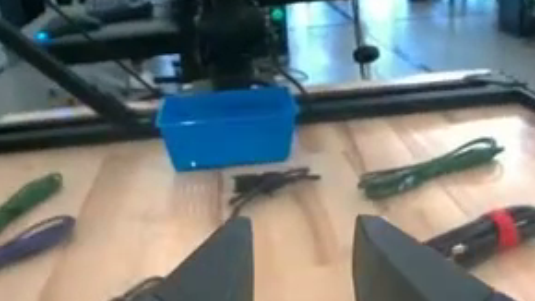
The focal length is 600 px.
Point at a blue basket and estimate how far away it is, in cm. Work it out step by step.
Position in the image: (227, 128)
Edge pixels: (162, 135), (294, 121)
Apparent span = sqrt((294 - 162)^2 + (135 - 121)^2) = 133 px
Physical span ≈ 14.0 cm
Distance = focal length * physical span / apparent span = 600 * 14.0 / 133 = 63.2 cm
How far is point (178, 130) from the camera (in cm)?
62.8
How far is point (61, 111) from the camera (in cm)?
86.8
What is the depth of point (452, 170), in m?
0.60
